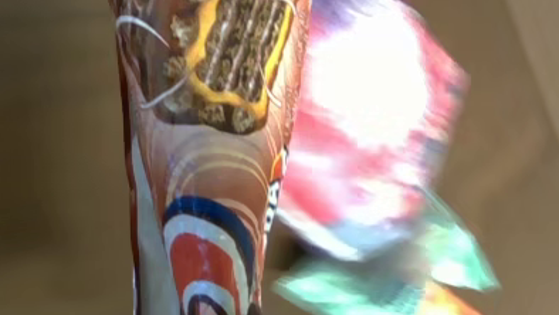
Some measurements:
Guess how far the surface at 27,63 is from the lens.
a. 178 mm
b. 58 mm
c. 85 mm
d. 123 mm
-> a
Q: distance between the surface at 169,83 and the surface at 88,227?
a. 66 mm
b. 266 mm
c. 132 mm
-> c
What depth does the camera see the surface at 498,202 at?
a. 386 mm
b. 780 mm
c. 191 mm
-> a
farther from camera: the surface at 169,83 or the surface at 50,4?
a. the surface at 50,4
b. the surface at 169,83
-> a
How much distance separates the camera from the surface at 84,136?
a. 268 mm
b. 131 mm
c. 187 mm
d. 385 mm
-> c
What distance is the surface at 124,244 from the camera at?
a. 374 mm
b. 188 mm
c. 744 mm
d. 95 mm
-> b
